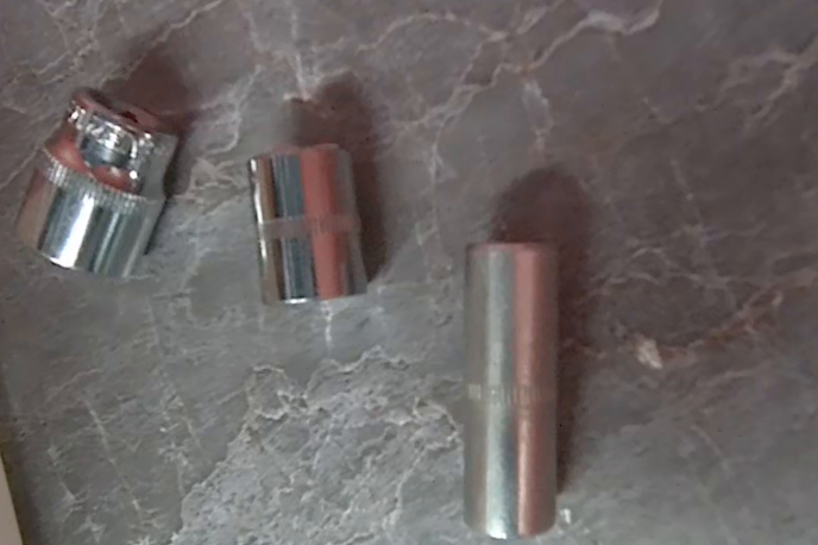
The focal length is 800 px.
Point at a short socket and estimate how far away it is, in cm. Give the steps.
Position in the image: (98, 169)
Endpoints: (65, 266), (129, 104)
Apparent size = sqrt((129 - 65)**2 + (266 - 104)**2) = 174 px
Real size ~ 3.1 cm
Distance = focal length * real size / apparent size = 800 * 3.1 / 174 = 14.3 cm
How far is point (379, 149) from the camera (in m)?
0.156
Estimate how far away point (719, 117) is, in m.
0.137
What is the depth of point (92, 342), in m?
0.181
